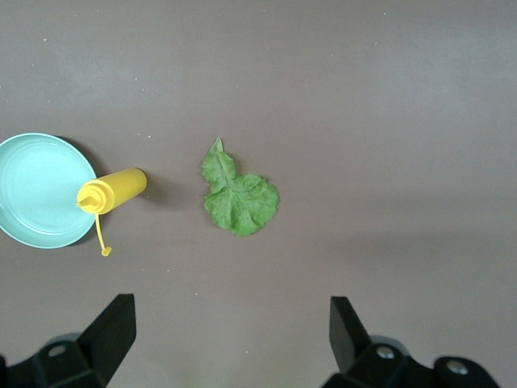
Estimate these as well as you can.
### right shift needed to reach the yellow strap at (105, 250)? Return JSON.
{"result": false}

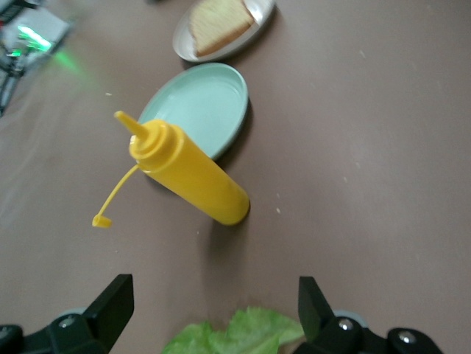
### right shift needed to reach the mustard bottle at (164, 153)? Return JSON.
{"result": false}

